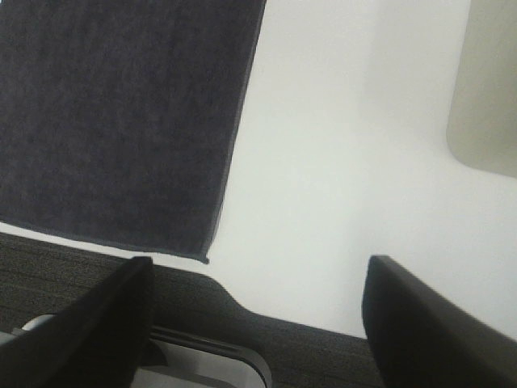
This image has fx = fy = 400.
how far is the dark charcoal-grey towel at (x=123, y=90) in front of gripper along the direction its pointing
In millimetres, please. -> Around 348 mm to go.
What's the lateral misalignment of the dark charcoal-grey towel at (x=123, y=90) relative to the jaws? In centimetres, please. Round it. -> Estimate: 14 cm to the left.
